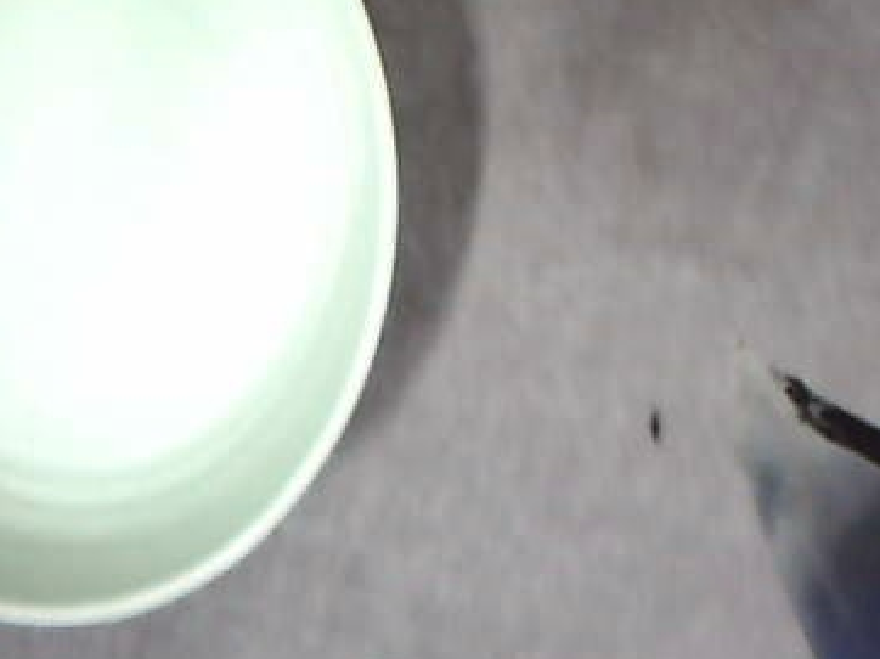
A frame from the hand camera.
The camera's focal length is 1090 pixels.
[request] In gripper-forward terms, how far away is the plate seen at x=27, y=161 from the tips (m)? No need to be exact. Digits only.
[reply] 0.14
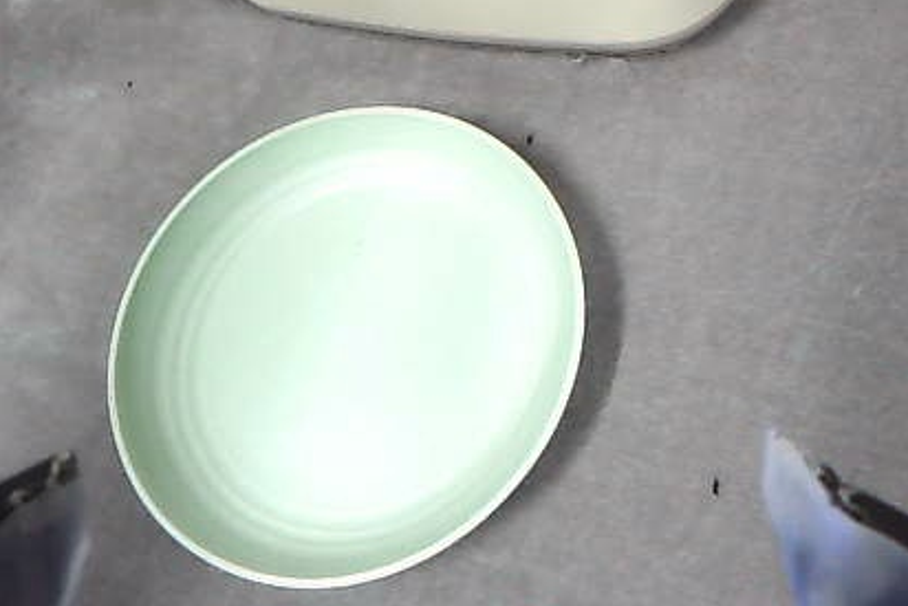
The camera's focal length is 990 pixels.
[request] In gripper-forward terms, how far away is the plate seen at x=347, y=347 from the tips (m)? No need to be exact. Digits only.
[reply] 0.26
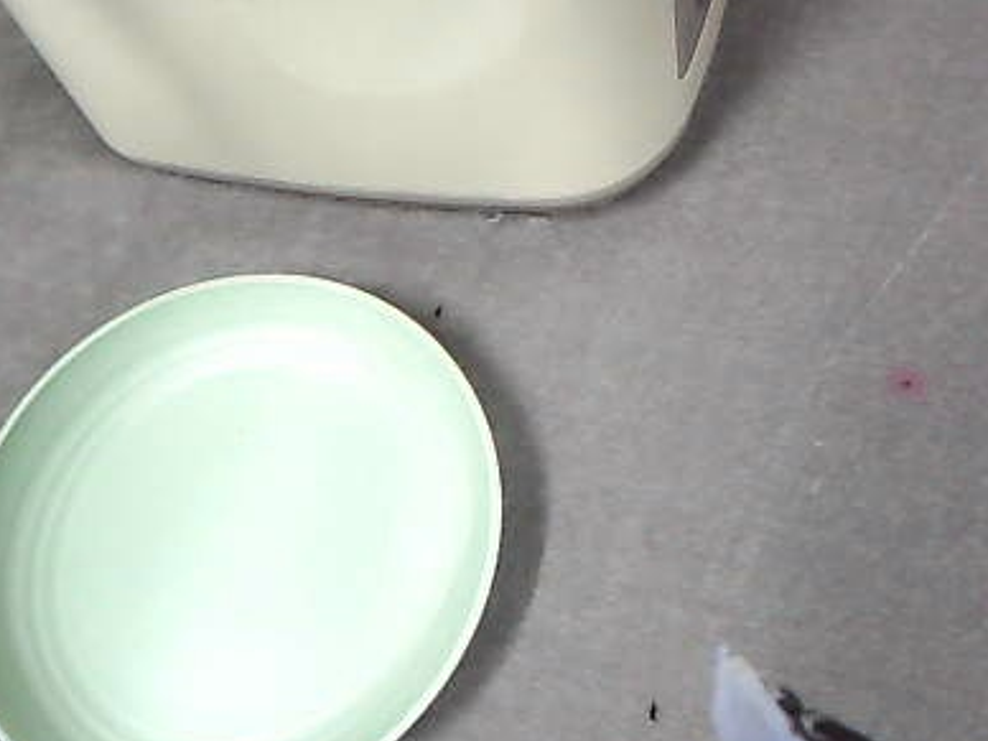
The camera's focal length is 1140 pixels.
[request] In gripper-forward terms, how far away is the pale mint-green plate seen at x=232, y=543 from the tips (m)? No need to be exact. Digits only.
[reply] 0.26
